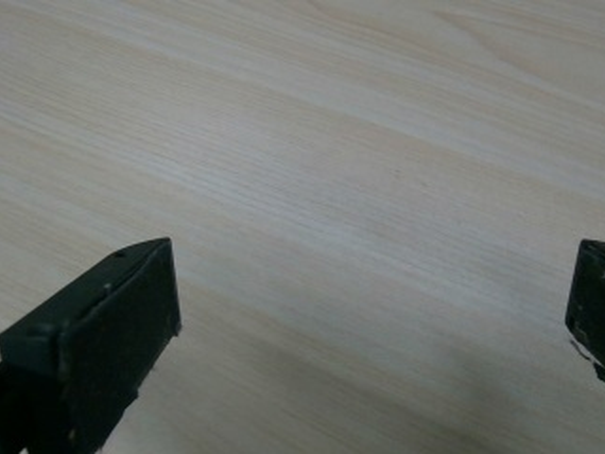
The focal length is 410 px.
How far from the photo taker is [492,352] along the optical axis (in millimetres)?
123

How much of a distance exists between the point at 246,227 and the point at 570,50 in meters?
0.16

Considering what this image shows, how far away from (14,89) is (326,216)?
144mm

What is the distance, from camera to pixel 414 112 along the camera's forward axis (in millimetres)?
163

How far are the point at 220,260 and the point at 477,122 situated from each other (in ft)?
0.37

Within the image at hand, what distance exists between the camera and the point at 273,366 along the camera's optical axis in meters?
0.13

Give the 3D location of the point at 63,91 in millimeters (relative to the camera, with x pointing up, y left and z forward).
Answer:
(56, 99, 179)

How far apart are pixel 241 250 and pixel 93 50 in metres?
0.12

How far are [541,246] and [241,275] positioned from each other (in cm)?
10.4

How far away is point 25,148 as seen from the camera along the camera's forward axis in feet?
0.55

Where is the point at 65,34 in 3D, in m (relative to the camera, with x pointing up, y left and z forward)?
(0.087, 0.107, 0.194)

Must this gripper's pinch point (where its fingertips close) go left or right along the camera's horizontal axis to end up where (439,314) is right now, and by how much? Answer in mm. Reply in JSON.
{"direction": "right", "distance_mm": 26}

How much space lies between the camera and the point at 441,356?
124 millimetres

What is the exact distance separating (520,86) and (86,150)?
0.18m

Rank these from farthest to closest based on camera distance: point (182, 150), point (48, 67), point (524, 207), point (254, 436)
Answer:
point (48, 67) > point (182, 150) > point (524, 207) > point (254, 436)

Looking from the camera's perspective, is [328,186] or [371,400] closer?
[371,400]

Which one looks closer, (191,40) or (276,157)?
(276,157)

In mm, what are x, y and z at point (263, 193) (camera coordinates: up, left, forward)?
(12, 14, 153)

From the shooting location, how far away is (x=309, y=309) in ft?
0.44

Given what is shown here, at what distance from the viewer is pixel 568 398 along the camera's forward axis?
0.380 ft

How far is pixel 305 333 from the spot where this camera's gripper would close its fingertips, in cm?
3.8

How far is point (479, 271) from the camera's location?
0.441 ft

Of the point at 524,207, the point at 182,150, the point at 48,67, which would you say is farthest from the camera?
the point at 48,67

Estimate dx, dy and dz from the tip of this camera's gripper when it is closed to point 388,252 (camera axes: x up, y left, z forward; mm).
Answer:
(-2, -12, 28)

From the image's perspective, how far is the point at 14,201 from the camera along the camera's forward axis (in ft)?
0.52

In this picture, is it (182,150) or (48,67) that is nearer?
(182,150)

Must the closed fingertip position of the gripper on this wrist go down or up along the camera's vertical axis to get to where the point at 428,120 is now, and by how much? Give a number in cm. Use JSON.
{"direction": "up", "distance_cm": 4.9}
